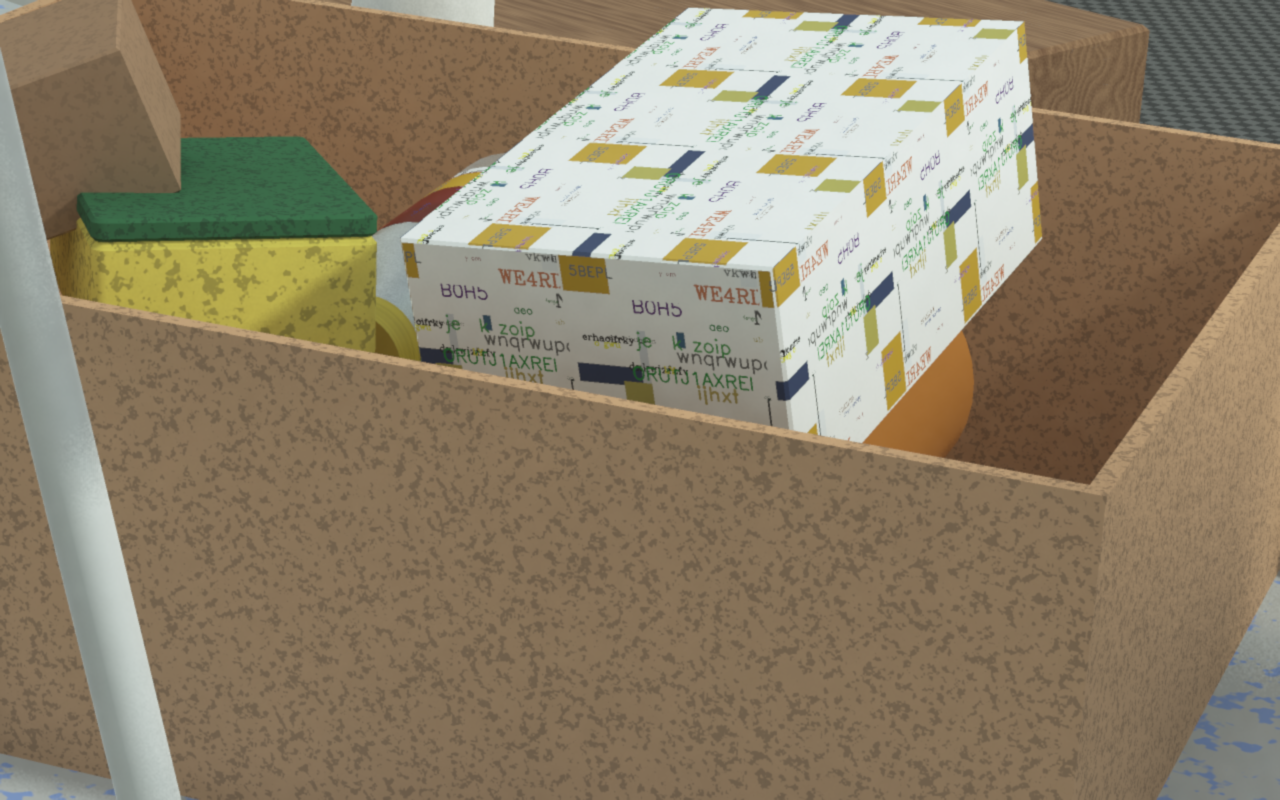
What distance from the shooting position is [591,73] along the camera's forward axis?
1.053 m

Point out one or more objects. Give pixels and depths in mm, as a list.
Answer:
- sponge (234,244): 868 mm

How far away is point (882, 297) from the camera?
0.824 meters

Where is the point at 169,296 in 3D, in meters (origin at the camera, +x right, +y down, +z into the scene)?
(-0.119, -0.026, 0.866)

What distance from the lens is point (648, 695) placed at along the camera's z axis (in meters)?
0.770

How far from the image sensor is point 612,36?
2383 mm

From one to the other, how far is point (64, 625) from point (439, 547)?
10.5cm

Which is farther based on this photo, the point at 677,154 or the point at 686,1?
the point at 686,1

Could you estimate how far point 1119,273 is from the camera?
1.012 meters

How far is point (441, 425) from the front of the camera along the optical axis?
2.520ft

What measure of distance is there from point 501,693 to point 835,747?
3.16 inches

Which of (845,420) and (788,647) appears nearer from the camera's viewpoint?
(788,647)

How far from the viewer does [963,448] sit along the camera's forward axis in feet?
3.436

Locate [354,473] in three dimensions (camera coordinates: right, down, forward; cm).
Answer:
(-6.5, 1.7, 78.0)

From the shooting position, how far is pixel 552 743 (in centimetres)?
78.3

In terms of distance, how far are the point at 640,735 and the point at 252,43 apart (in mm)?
390

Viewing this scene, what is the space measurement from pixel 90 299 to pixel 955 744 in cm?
26.0
